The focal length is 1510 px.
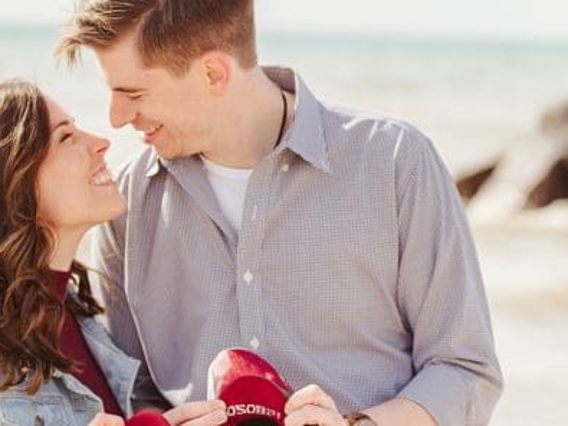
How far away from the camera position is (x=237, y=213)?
318 cm

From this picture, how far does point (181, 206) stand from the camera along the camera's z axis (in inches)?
127

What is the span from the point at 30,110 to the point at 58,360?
0.50 m

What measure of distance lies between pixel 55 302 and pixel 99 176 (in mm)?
282

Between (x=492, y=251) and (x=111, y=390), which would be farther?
(x=492, y=251)

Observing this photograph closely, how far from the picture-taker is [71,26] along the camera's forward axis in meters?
3.23

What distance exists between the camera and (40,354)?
286 cm

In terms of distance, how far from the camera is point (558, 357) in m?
11.0

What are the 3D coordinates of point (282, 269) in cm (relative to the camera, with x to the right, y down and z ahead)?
(0, 12, 308)

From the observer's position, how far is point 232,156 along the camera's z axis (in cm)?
321

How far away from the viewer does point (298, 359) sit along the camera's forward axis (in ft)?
9.99

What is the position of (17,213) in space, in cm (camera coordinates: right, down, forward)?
(-52, 0, 295)

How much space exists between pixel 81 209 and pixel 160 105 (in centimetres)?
30

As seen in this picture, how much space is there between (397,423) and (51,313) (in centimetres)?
70

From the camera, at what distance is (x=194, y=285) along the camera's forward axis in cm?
316

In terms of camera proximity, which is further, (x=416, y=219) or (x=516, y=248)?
(x=516, y=248)

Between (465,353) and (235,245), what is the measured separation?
0.52 m

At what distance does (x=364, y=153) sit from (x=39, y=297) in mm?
729

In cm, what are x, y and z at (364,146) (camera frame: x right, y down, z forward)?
(16, -14, 312)

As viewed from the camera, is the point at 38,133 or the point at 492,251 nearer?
the point at 38,133

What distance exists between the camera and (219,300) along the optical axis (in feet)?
10.2
